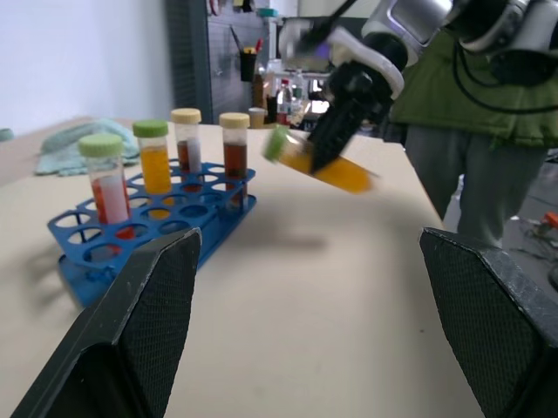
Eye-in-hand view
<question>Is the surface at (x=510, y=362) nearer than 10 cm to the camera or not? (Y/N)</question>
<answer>Y</answer>
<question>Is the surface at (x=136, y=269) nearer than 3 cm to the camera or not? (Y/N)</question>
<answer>N</answer>
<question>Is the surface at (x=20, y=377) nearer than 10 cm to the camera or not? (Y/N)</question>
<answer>N</answer>
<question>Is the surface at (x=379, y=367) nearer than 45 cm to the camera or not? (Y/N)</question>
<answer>Y</answer>
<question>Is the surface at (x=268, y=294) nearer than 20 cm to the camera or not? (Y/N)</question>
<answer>N</answer>
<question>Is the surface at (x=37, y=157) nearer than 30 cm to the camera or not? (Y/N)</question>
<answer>N</answer>
